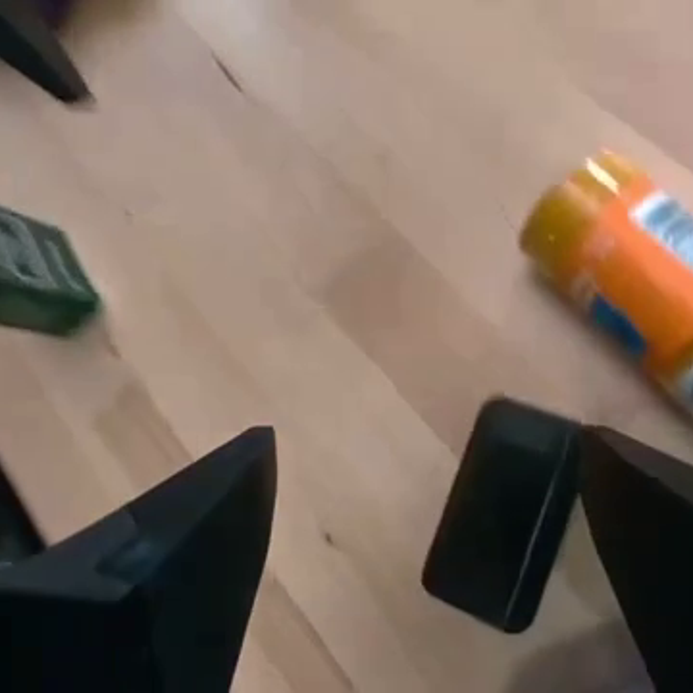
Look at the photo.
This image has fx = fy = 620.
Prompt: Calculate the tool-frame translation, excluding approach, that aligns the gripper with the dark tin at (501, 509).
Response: You'd move 2.2 cm to the right and 4.8 cm down.

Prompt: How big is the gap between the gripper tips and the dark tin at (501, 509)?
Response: The fingertips are 7.1 cm from the dark tin.

